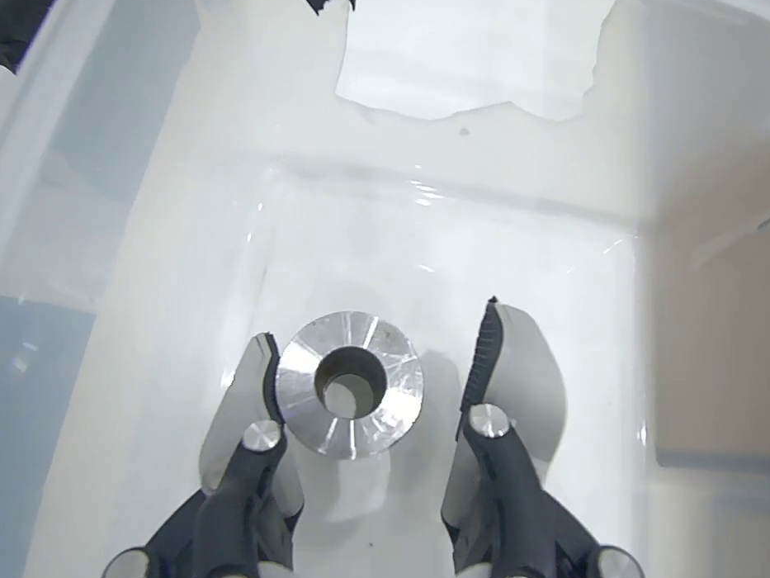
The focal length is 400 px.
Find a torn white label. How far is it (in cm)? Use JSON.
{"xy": [469, 30], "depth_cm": 10.8}
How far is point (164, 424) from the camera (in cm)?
14.2
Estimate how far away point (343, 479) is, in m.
0.14
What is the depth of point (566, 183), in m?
0.16
